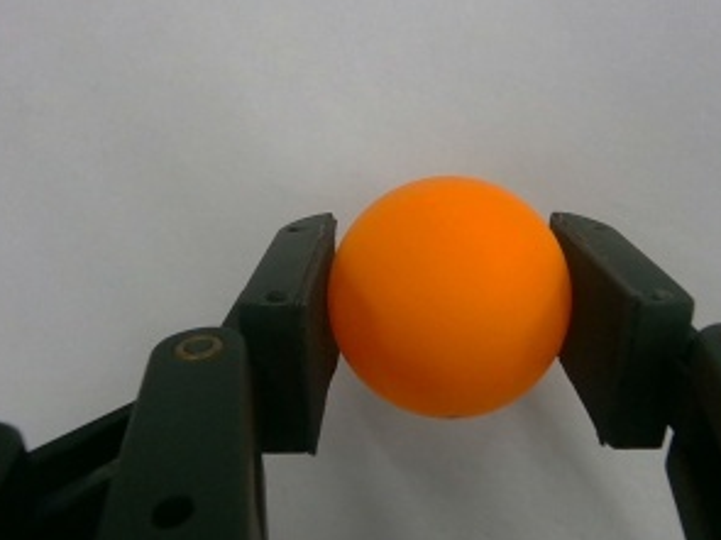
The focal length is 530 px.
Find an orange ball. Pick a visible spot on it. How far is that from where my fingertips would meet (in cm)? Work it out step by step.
Where the fingertips would meet: at (446, 309), depth ~ 11.2 cm
Orange ball: at (450, 287), depth ~ 8.6 cm
Forward = object depth - fingertip depth = 8.6 - 11.2 = -2.6 cm
Right of the fingertips ~ -0.1 cm
Down from the fingertips ~ -0.6 cm
Straight-line distance = sqrt(forward**2 + right**2 + down**2) = sqrt((-2.6)**2 + (-0.1)**2 + (-0.6)**2) = 2.7 cm
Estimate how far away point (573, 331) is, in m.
0.10
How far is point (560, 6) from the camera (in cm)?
13.7
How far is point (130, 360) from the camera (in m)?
0.14
